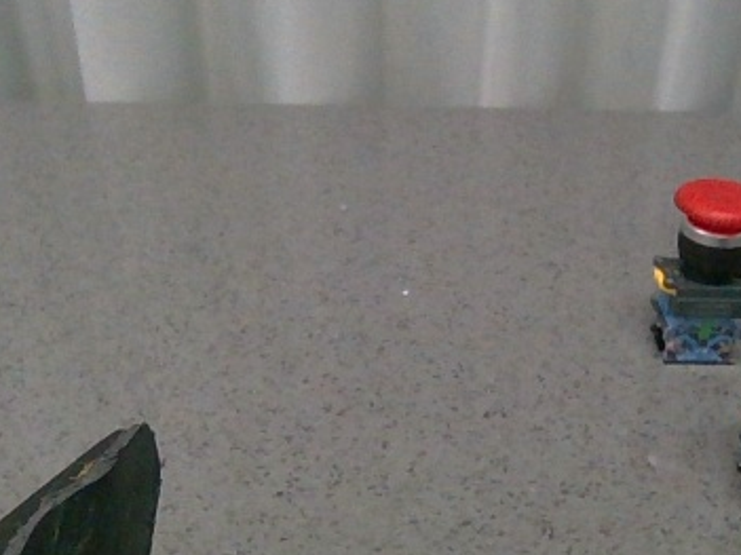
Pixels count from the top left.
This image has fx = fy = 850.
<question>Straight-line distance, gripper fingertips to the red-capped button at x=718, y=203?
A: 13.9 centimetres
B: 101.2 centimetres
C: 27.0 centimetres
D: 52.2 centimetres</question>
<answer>C</answer>
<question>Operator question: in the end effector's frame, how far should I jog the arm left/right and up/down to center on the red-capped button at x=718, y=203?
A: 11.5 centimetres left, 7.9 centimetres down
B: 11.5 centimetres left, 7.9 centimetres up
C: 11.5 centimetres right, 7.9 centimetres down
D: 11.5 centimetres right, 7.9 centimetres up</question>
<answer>C</answer>
